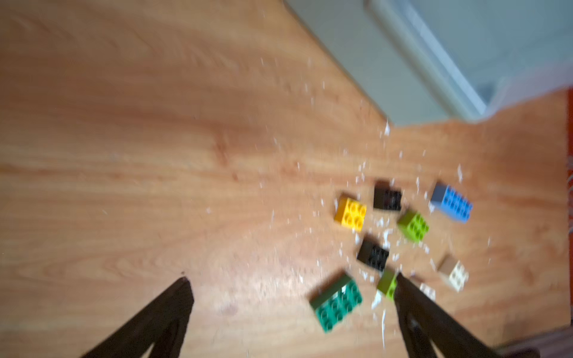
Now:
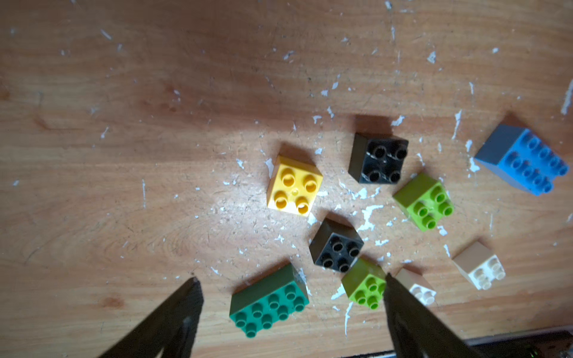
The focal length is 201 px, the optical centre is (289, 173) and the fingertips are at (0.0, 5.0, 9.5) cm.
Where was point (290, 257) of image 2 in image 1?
[345, 268]
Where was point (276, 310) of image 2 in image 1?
[344, 305]
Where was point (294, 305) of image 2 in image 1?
[355, 300]
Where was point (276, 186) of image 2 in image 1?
[346, 210]
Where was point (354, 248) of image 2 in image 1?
[385, 253]
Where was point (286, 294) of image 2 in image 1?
[350, 289]
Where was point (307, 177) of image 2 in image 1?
[360, 205]
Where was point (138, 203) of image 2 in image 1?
[267, 225]
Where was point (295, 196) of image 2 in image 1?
[355, 217]
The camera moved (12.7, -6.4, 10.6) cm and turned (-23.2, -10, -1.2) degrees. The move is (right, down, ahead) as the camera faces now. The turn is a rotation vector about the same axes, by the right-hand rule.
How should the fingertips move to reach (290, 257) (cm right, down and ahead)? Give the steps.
Same point in image 1: (345, 268)
Lens distortion: small
Without the rotation = (345, 268) rotated by (23.2, 10, 1.2) degrees = (376, 184)
Shift in x = 376 - 290 = 86 px
Pixels from centre = 376 - 289 = 87 px
Depth = (focal length * move right - pixels from centre * move ahead) / shift = (201 * 12.7 - 87 * 10.6) / 86 = (2552.7 - 922.2) / 86 = 1630.5 / 86 = 19.0 cm
Right of the camera ≈ 0.1 cm
Down from the camera ≈ 7.4 cm
Offset = (right, down, depth) - fingertips = (0.1, 7.4, 19.0) - (0.0, 5.0, 9.5) = (0.1, 2.4, 9.5) cm
Would closing now pinch that exact spot? no
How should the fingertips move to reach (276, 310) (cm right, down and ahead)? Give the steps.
Same point in image 1: (344, 305)
Lens distortion: small
Without the rotation = (344, 305) rotated by (23.2, 10, 1.2) degrees = (370, 214)
Shift in y = 214 - 310 = -96 px
Pixels from centre = 214 - 173 = 41 px
Depth = (focal length * move down - pixels from centre * move ahead) / shift = (201 * (-6.4) - 41 * 10.6) / (-96) = (-1286.4 - 434.6) / (-96) = -1721 / (-96) = 17.9 cm
Right of the camera ≈ -1.2 cm
Down from the camera ≈ 11.5 cm
Offset = (right, down, depth) - fingertips = (-1.2, 11.5, 17.9) - (0.0, 5.0, 9.5) = (-1.2, 6.5, 8.4) cm
Would closing now pinch that exact spot? no
